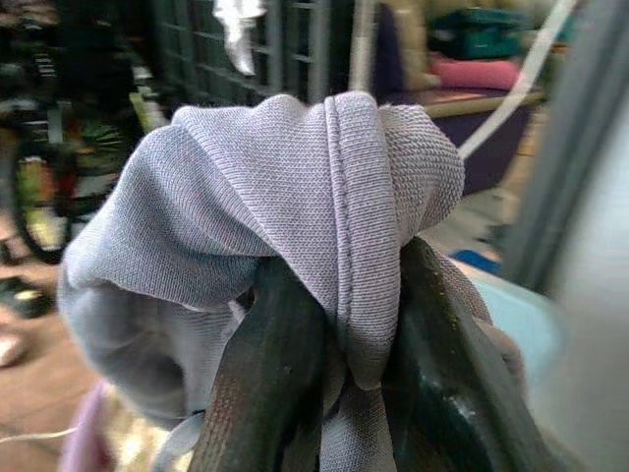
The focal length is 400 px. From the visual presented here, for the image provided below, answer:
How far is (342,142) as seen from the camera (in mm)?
66

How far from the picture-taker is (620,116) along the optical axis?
21.83 inches

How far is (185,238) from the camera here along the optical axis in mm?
85

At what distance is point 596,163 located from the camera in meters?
0.593

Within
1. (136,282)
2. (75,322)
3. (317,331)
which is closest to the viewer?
(317,331)

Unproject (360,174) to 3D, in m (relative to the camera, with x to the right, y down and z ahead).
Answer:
(0.008, -0.009, 0.065)

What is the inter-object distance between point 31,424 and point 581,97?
4.017 ft

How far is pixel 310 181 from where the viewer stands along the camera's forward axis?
0.219 ft

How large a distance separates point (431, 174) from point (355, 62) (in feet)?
3.766

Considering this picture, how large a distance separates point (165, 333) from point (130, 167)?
0.199 ft

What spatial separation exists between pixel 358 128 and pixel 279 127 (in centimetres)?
1.5

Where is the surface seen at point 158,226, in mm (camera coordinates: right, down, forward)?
(-33, -1, 84)

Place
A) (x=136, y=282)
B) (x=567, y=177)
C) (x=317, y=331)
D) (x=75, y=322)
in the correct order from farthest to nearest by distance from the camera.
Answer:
(x=567, y=177), (x=75, y=322), (x=136, y=282), (x=317, y=331)

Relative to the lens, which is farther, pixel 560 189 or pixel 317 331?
pixel 560 189

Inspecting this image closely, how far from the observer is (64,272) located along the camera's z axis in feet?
0.364

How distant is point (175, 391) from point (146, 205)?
8.0 centimetres

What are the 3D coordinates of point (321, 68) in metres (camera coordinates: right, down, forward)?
(0.022, -0.433, 1.049)

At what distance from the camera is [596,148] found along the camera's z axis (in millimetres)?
577

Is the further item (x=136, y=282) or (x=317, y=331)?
(x=136, y=282)

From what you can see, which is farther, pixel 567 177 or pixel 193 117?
pixel 567 177

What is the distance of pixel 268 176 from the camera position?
0.069 metres

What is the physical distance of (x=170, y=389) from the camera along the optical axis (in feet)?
0.437

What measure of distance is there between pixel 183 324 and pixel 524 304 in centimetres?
34.9
